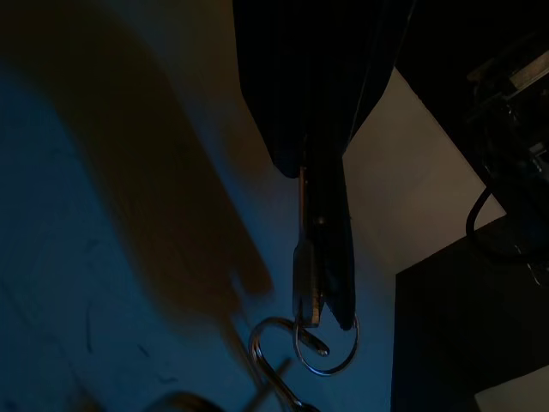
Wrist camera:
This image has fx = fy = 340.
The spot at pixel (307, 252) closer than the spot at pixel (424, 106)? yep
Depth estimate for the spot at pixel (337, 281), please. 3.0 in
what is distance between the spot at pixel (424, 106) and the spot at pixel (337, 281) 19.4 in
